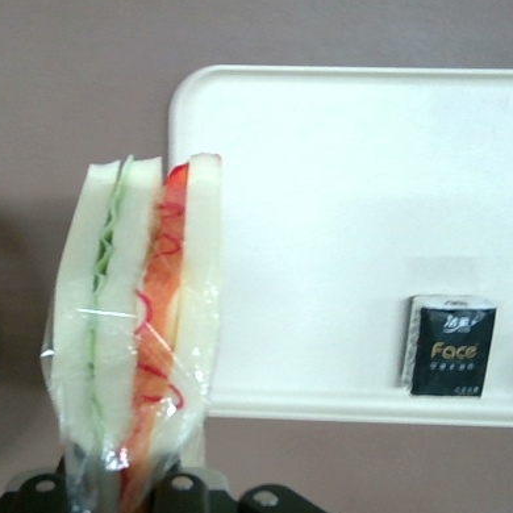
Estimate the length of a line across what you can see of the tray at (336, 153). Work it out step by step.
Actual size ≈ 27.5 cm
Opposite edges: (381, 423), (385, 69)
Size in the image = √((385 - 381)² + (423 - 69)²) = 354 px
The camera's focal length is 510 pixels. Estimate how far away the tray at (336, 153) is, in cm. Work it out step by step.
Depth = focal length · actual size / size in the image = 510 · 27.5 / 354 = 39.6 cm
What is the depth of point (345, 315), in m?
0.399
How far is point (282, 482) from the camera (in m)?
0.446
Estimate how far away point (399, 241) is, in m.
0.381
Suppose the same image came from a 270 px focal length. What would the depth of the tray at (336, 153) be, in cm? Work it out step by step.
Depth = focal length · actual size / size in the image = 270 · 27.5 / 354 = 21.0 cm
